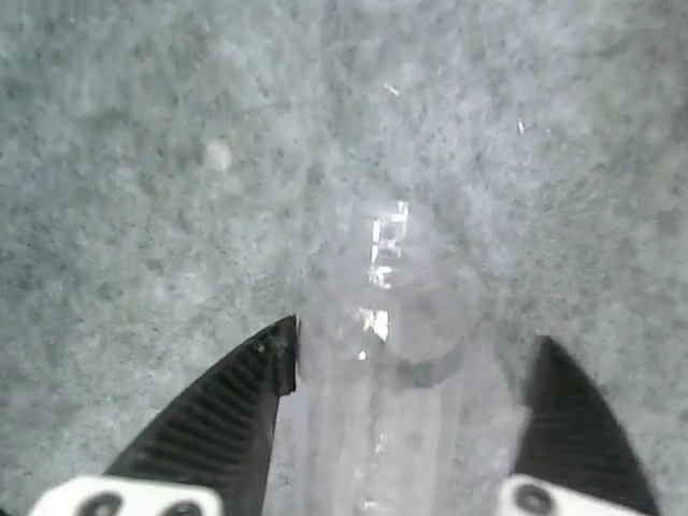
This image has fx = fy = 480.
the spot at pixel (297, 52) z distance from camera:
119 mm
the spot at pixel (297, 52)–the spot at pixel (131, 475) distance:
98 mm
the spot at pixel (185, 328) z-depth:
144 mm
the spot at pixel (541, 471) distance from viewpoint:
82 mm
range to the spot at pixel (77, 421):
154 mm
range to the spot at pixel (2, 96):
121 mm
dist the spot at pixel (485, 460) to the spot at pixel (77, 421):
129 mm
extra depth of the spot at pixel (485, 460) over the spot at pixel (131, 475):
74 mm
